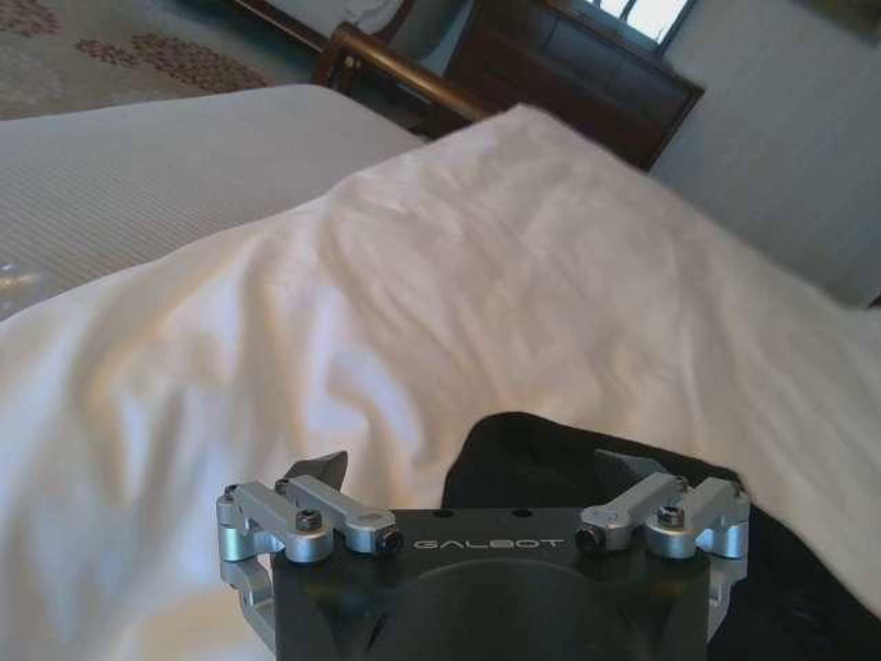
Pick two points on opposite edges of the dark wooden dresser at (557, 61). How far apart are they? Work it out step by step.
Actual span: about 106.7 cm
Opposite edges: (469, 23), (683, 116)
Span in the image = sqrt((683 - 469)^2 + (116 - 23)^2) = 233 px
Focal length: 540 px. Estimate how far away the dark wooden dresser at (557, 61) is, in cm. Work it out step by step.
Depth = focal length * actual span / span in the image = 540 * 106.7 / 233 = 247.3 cm
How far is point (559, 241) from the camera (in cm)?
67.8
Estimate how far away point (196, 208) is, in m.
0.704
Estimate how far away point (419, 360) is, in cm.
37.4
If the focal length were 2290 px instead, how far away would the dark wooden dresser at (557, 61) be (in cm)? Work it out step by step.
Depth = focal length * actual span / span in the image = 2290 * 106.7 / 233 = 1048.7 cm
